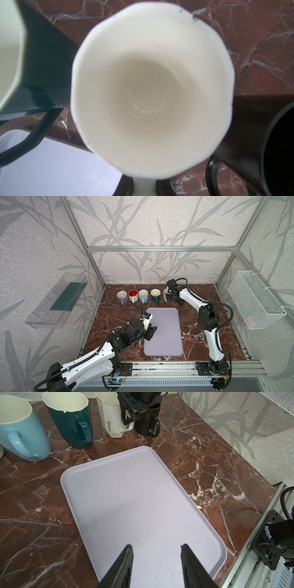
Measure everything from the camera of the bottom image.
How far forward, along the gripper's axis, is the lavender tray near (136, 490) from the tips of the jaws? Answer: around 216 mm
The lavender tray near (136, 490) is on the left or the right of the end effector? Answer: left
